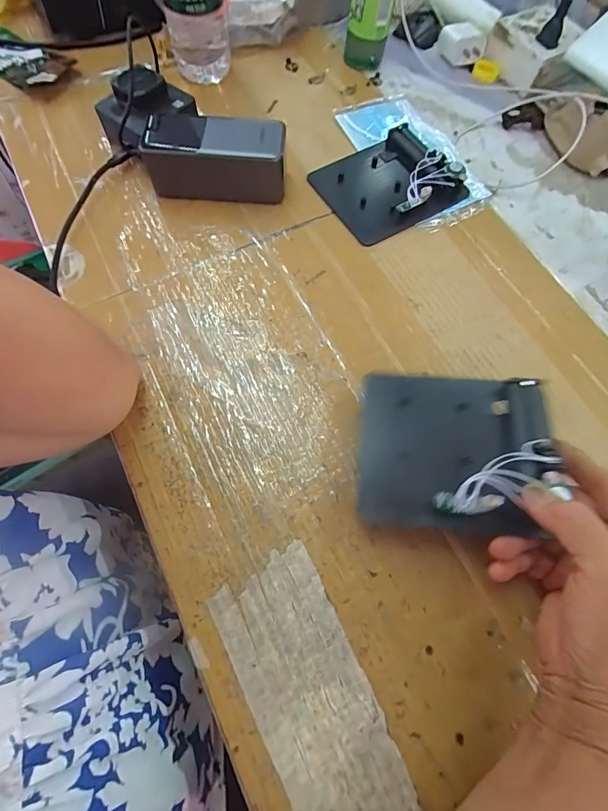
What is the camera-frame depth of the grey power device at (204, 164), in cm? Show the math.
Edges: (140, 154), (285, 163)
Physical size parallel to the image plane ≈ 13.9 cm
Apparent size = sqrt((285 - 140)^2 + (163 - 154)^2) = 145 px
Focal length ≈ 390 px
Distance = focal length * physical size / apparent size = 390 * 13.9 / 145 = 37.4 cm
